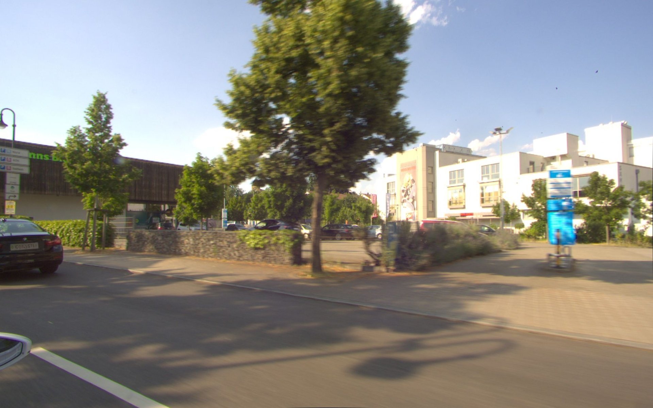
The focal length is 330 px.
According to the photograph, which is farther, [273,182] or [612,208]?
[612,208]

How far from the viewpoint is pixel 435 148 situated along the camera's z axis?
64933mm

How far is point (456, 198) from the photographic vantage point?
6050cm

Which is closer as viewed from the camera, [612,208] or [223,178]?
[223,178]

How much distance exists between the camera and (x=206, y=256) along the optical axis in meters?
10.9

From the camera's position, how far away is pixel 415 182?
6495 cm

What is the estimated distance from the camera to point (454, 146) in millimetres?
69816

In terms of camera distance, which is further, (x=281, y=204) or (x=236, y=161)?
(x=281, y=204)

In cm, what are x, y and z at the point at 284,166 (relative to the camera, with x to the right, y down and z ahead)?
(-120, -118, 939)

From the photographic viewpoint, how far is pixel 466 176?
2290 inches

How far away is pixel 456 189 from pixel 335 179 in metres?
54.6

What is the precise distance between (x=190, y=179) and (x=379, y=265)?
17380 millimetres

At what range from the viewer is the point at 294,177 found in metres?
8.95

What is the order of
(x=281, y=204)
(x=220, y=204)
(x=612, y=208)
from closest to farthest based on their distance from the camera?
(x=220, y=204), (x=281, y=204), (x=612, y=208)

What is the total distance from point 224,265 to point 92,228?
8.38 metres

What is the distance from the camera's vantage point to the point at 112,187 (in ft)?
42.6

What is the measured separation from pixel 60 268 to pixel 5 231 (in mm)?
1448

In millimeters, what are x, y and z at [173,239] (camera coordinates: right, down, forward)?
(-5424, 998, 11817)

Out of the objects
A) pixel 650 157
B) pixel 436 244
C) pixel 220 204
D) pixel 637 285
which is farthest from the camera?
pixel 650 157

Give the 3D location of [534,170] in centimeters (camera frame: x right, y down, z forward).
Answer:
(3223, -602, 5196)

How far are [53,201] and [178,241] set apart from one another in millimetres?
41660

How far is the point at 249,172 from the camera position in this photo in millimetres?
8738

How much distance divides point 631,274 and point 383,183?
70017mm
